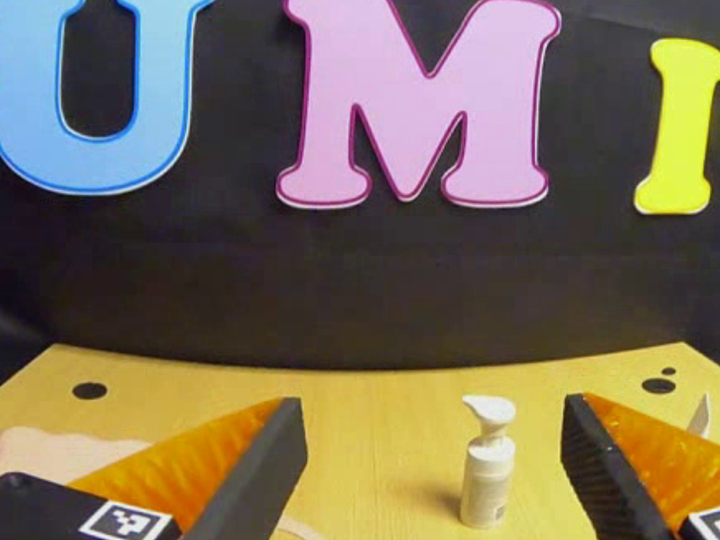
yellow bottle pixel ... not in this picture
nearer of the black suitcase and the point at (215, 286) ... black suitcase not visible
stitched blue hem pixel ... not in frame
